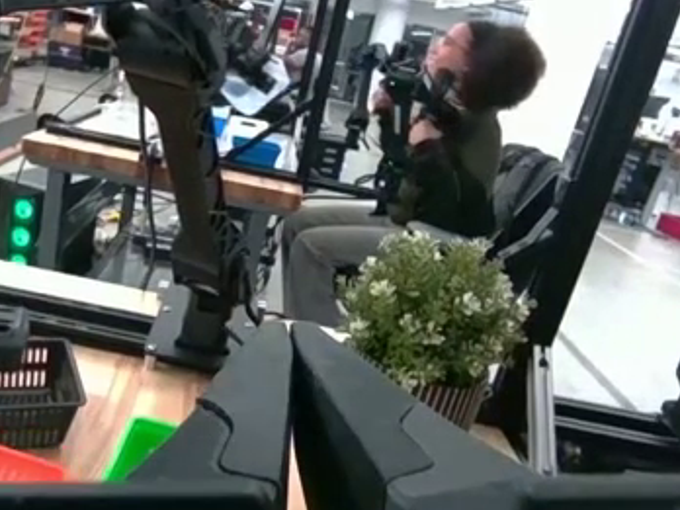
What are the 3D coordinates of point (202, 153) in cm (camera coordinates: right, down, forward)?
(-12.9, -9.4, 57.4)

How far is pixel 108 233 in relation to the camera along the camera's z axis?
274.5 centimetres

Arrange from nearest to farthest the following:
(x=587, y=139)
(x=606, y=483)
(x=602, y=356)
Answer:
(x=606, y=483) → (x=587, y=139) → (x=602, y=356)

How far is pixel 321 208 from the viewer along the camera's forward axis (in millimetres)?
1805

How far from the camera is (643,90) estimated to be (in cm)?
67.3

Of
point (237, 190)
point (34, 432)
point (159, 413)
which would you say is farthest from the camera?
point (237, 190)

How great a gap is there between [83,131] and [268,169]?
571 millimetres

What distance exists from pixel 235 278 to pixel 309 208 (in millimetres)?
1106

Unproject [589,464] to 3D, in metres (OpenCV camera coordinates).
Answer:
(0.290, 0.248, 0.808)

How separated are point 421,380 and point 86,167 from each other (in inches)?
54.55

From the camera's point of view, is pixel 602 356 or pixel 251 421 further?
pixel 602 356

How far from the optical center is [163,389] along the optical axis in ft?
2.177

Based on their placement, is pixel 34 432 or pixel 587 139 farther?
pixel 587 139

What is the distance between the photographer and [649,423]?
0.865 meters

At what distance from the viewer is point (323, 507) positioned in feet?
0.266

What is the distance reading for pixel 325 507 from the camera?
0.080 meters

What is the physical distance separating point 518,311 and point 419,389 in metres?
0.112

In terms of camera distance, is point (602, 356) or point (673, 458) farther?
point (602, 356)

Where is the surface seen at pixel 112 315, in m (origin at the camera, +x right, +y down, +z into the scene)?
(-0.283, 0.076, 0.754)

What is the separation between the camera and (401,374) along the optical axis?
57.0cm

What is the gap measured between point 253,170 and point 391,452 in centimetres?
175.0

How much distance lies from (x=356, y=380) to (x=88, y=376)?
63.9 centimetres

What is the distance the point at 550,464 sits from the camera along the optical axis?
0.713 meters
